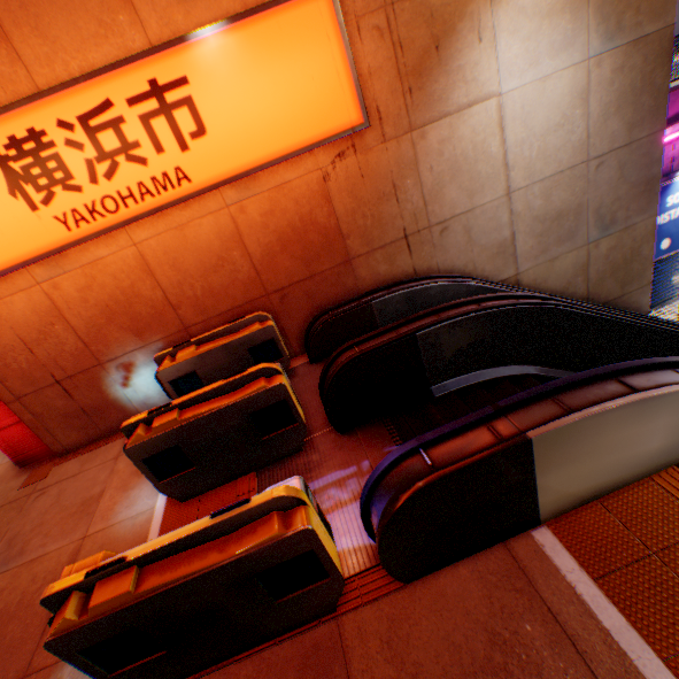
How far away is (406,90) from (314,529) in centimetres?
588

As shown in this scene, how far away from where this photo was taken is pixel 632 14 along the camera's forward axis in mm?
5798

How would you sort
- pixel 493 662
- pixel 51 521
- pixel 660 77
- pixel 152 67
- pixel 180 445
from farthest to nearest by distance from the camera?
1. pixel 660 77
2. pixel 51 521
3. pixel 152 67
4. pixel 180 445
5. pixel 493 662

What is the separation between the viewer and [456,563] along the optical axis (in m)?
2.98

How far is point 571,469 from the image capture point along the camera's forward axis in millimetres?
2832

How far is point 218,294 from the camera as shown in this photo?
19.8ft

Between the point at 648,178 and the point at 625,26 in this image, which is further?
the point at 648,178

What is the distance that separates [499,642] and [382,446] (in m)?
2.04

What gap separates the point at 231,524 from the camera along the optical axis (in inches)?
101

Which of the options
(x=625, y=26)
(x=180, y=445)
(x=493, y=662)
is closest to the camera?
(x=493, y=662)

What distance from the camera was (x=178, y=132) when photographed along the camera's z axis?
4859 mm

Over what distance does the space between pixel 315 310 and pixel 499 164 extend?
391 cm

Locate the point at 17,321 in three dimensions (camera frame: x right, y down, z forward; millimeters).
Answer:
(-4915, -280, 5475)

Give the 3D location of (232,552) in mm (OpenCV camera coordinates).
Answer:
(-737, 1457, 2465)

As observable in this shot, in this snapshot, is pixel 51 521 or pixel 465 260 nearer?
pixel 51 521

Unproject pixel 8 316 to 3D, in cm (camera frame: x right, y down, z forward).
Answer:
(-501, -35, 542)

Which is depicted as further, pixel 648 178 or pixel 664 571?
pixel 648 178

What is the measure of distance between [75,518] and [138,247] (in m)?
3.96

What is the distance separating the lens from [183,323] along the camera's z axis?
608 centimetres

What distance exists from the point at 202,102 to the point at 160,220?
5.51 ft

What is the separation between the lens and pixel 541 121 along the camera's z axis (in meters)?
6.13

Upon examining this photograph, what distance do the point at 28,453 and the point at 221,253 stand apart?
17.1 feet

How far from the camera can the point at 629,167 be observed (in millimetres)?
6841
